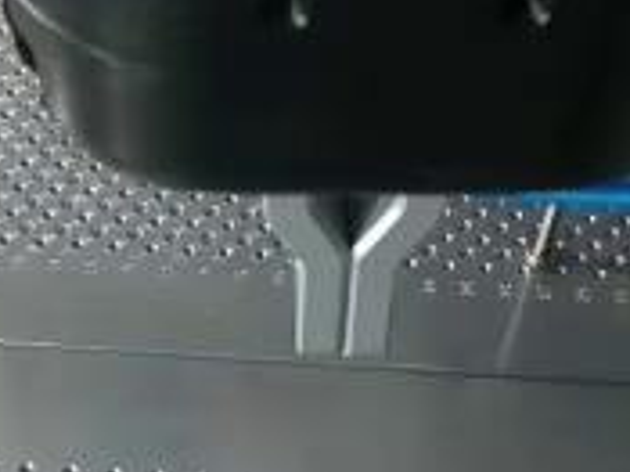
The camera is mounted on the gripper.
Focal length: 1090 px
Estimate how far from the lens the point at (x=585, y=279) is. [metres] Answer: 0.587 m
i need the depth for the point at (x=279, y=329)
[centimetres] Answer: 55.3 cm
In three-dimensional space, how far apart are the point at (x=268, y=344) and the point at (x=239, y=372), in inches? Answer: 0.9 in
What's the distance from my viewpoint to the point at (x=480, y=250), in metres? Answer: 0.598 m
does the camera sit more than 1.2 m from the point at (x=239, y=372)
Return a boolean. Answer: false
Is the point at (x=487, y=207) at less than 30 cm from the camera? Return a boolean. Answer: false
